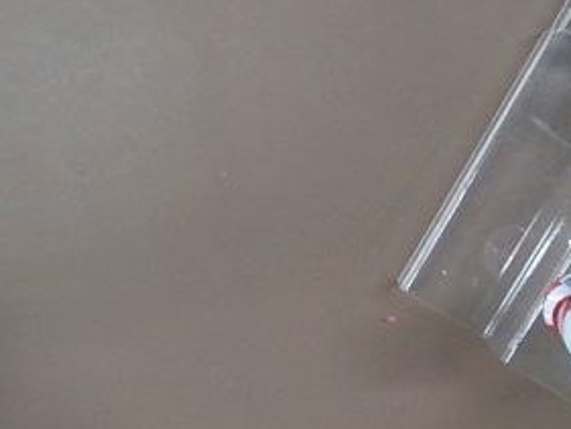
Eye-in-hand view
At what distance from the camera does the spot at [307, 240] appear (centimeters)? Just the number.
62.3
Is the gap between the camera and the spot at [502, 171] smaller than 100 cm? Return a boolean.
True
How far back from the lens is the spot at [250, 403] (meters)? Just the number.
0.641
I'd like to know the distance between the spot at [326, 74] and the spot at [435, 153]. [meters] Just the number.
0.101
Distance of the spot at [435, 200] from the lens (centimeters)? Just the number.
60.9
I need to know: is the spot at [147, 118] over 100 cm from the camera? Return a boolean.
False
